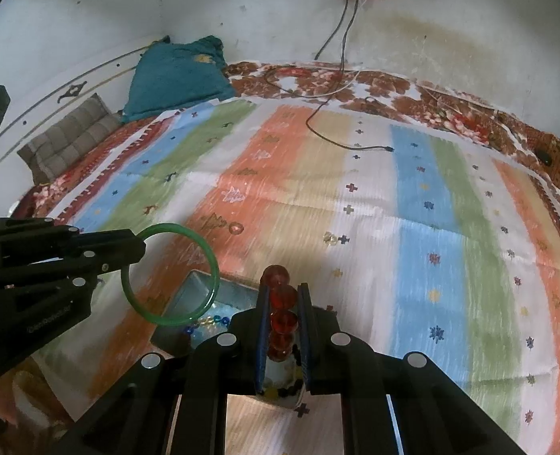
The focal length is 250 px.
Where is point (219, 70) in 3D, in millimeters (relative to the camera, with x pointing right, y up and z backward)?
(-237, 605, -793)

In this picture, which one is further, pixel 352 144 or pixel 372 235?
pixel 352 144

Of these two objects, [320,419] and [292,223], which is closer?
[320,419]

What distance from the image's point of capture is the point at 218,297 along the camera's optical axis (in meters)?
0.259

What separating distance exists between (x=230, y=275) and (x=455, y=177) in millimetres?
498

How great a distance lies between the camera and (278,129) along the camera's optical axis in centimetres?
55.3

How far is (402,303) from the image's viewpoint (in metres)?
0.262

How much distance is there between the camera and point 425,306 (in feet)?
0.838

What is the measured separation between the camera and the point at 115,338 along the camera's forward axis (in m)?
0.225

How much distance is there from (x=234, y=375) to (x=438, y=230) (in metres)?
0.378

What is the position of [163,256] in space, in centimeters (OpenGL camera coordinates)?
(-16.0, -3.8, -31.0)

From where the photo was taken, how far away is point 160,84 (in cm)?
70.8

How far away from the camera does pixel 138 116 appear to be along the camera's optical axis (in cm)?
67.5

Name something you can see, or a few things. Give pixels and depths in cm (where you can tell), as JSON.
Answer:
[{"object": "red bead bracelet", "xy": [280, 297]}, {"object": "tin", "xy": [196, 289], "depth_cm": 24.2}, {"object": "green bangle", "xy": [208, 253]}]

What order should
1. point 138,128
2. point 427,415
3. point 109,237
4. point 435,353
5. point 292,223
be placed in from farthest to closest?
point 138,128
point 292,223
point 435,353
point 109,237
point 427,415

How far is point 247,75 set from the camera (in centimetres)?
84.1

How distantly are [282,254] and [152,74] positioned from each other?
36.02 inches

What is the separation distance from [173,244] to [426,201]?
0.417 metres
